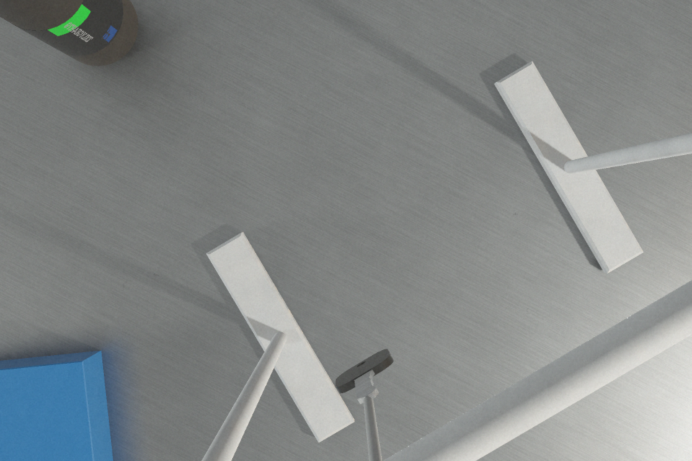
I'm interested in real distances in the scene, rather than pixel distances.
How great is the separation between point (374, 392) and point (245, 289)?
13.32 inches

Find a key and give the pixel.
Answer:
[364, 375]

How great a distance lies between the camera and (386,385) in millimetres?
593

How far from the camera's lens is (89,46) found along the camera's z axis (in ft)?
1.739

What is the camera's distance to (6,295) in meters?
0.592

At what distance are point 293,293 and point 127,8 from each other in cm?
23.3

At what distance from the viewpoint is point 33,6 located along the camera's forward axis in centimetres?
44.0

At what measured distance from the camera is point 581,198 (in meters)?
0.578

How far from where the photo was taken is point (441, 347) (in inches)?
23.34

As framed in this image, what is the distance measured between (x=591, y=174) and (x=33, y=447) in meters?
0.435

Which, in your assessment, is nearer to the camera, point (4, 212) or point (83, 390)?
point (83, 390)

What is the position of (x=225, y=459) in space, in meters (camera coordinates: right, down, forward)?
(-0.043, 0.082, 0.288)

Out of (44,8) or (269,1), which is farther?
(269,1)

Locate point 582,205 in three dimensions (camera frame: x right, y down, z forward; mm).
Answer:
(170, -18, 578)

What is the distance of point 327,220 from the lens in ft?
1.937

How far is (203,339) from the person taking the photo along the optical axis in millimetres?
592

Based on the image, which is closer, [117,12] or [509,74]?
[117,12]

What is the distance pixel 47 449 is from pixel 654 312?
488mm
